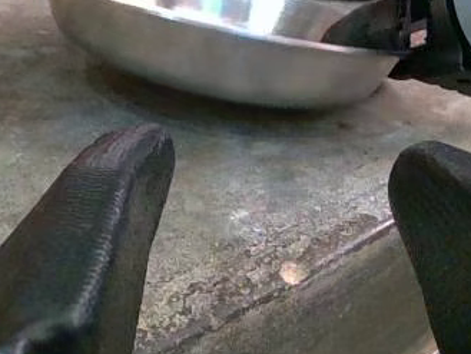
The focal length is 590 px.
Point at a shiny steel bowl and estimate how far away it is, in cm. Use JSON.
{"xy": [183, 29], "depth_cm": 21.2}
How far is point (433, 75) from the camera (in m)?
0.23
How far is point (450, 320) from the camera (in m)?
0.08
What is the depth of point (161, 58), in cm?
22.4
